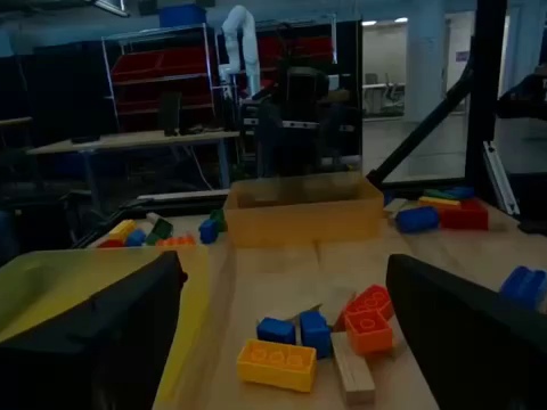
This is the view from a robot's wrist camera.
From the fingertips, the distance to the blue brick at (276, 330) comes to 25.2 centimeters.
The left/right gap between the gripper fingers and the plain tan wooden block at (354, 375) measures 7.0 centimeters to the right.
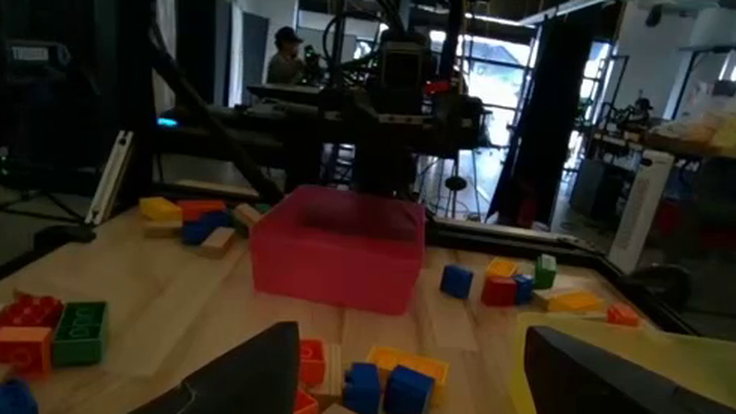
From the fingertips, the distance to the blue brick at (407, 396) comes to 25.6 centimeters.
